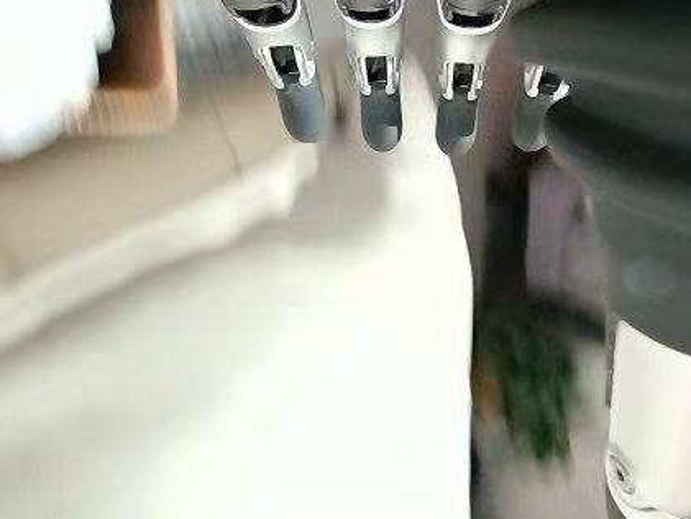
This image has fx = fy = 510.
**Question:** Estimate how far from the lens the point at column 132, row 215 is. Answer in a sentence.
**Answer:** The point at column 132, row 215 is at a depth of 50.4 cm.

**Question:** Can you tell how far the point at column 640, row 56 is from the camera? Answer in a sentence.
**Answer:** The range from the camera to the point at column 640, row 56 is 5.3 cm.

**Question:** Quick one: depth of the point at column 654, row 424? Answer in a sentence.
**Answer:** The distance from the camera to the point at column 654, row 424 comes out to 8.6 cm.

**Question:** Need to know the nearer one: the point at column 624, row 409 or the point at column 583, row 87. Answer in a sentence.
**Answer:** From the camera's viewpoint, the closer of the point at column 624, row 409 and the point at column 583, row 87 is the point at column 583, row 87.

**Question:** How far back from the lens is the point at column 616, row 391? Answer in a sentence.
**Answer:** Measured from the camera, the point at column 616, row 391 is 9.4 cm away.

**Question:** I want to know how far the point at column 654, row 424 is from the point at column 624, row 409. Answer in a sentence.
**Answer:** The segment joining the point at column 654, row 424 and the point at column 624, row 409 has a length of 0.6 cm.

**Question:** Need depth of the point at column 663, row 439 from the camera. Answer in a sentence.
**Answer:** Relative to the camera, the point at column 663, row 439 sits at a depth of 8.6 cm.

